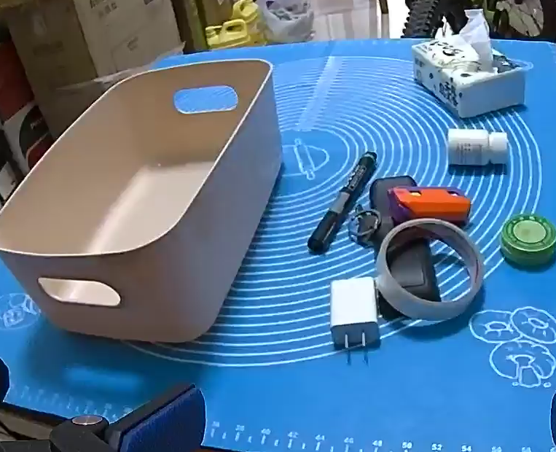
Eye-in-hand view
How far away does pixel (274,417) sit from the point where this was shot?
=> 14.6 inches.
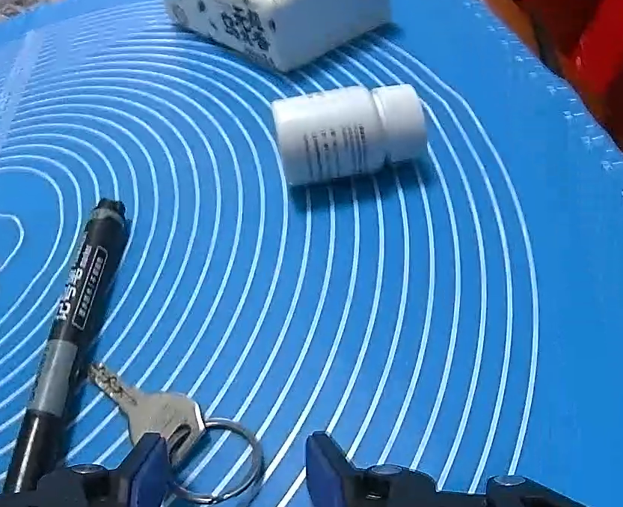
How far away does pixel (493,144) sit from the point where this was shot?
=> 9.9 inches.
